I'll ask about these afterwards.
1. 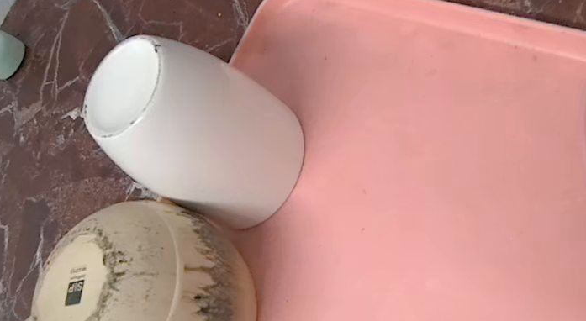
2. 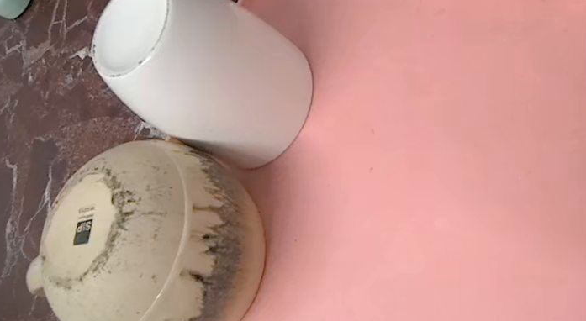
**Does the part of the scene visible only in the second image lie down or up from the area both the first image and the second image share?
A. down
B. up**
A

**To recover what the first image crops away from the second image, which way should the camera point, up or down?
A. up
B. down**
B

